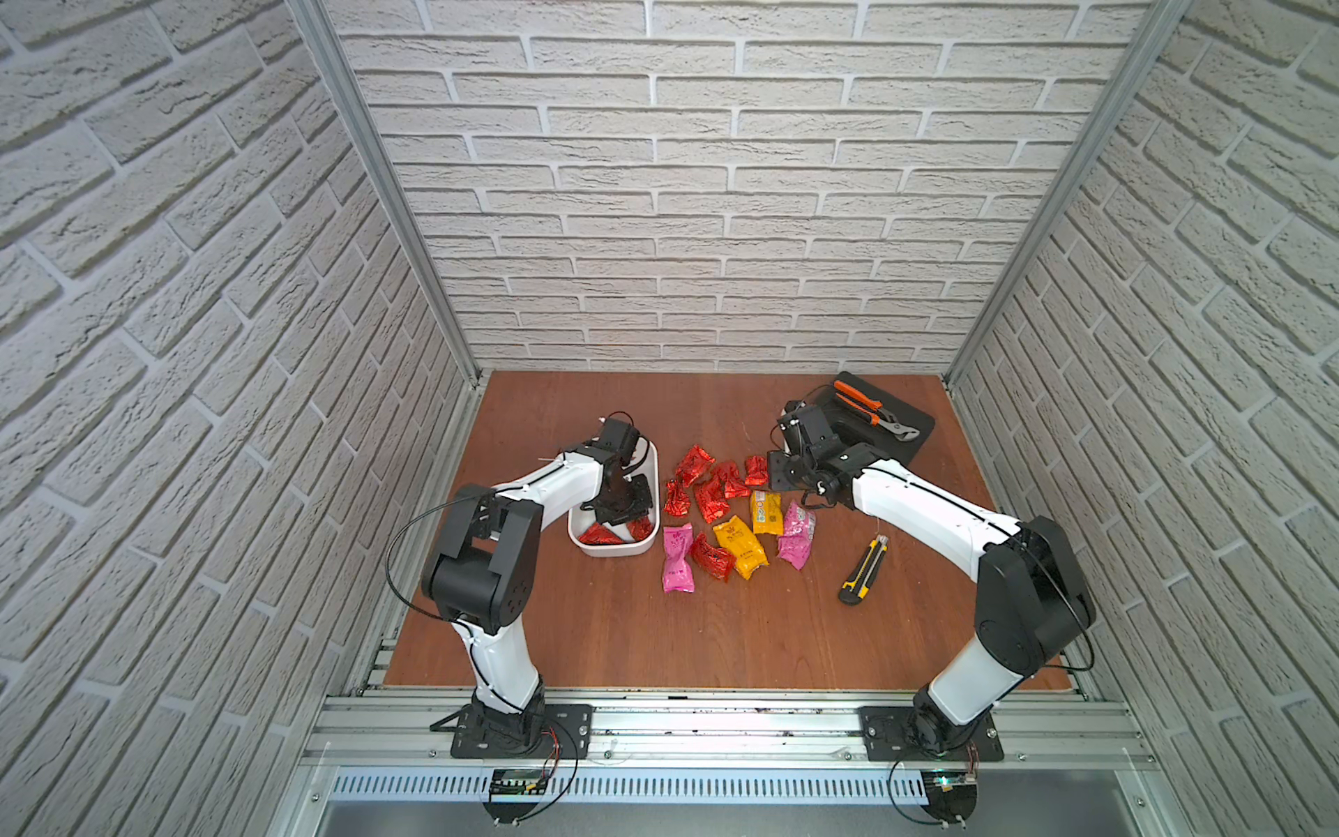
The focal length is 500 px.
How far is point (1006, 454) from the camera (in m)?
1.076
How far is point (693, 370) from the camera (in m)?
1.249
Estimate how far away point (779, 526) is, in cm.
94.0
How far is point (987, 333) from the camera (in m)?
1.127
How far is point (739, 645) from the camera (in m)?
0.840
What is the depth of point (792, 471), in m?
0.780
